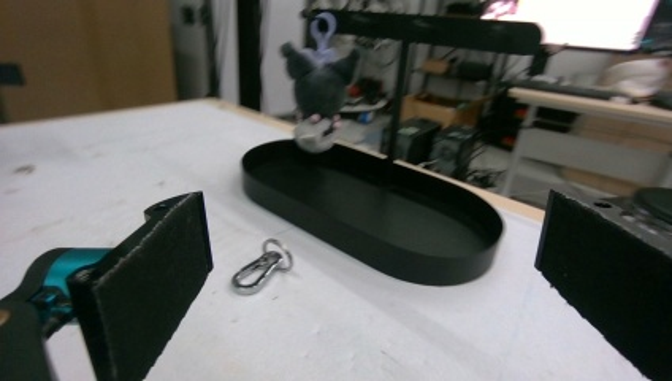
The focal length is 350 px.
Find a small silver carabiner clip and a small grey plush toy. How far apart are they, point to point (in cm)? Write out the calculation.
Small silver carabiner clip: at (273, 261), depth ≈ 28.0 cm
Small grey plush toy: at (322, 78), depth ≈ 38.7 cm
Difference across the image ≈ 18.7 cm
Depth difference = 38.7 - 28.0 = 10.7 cm
Straight-line distance = sqrt(difference across the image^2 + depth difference^2) = sqrt(18.7^2 + 10.7^2) = 21.5 cm
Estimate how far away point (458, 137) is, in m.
1.75
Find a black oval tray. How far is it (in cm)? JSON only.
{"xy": [404, 219], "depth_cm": 36.8}
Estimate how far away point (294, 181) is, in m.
0.42
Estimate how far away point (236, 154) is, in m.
0.49
